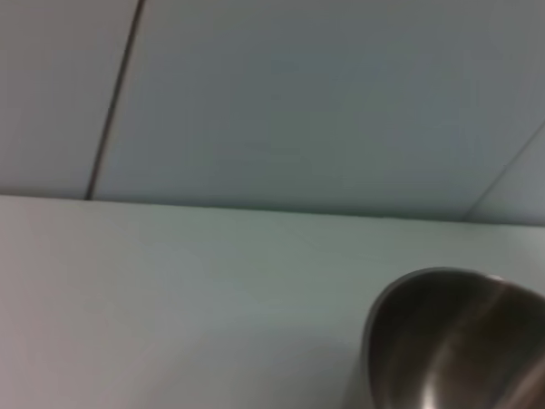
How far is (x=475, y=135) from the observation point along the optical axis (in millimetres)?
494

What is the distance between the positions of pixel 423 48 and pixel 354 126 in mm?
74

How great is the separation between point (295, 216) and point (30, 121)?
0.706 feet

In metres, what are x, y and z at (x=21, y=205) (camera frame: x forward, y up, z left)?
(0.342, -0.001, 0.155)

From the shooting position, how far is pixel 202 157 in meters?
0.393

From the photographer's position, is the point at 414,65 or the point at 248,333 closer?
the point at 248,333

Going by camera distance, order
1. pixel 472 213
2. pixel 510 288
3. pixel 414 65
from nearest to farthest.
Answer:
1. pixel 510 288
2. pixel 414 65
3. pixel 472 213

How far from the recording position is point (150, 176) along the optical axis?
0.387 m

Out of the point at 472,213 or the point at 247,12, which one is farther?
the point at 472,213

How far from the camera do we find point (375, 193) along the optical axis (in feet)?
1.641

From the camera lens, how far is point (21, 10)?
0.902 feet

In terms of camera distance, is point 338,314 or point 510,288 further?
point 338,314

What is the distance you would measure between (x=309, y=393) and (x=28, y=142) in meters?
0.221

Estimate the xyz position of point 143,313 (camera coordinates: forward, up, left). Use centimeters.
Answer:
(31.5, -6.2, 7.4)

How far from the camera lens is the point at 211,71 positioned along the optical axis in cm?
34.6

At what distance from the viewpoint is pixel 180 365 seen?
11.74 inches

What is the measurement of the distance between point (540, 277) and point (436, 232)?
0.111 m

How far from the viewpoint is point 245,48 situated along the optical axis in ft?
1.133

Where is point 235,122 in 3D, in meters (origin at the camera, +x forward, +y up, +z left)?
(0.382, 0.057, 0.026)

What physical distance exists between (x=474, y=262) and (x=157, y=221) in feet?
0.973

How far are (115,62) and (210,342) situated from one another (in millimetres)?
169

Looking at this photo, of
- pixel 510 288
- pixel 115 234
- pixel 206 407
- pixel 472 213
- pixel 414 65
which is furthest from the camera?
pixel 472 213

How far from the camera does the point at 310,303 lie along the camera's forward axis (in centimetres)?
37.9
